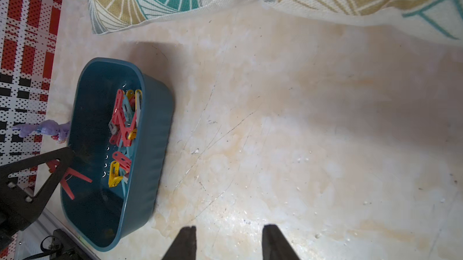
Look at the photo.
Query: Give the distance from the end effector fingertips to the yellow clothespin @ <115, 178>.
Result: 299 millimeters
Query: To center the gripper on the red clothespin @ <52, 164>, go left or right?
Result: left
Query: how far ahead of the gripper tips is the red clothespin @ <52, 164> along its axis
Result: 137 millimeters
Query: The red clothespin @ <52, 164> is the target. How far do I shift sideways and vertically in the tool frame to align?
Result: left 224 millimeters; down 56 millimeters
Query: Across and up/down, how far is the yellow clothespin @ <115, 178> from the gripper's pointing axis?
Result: left 191 millimeters; down 124 millimeters
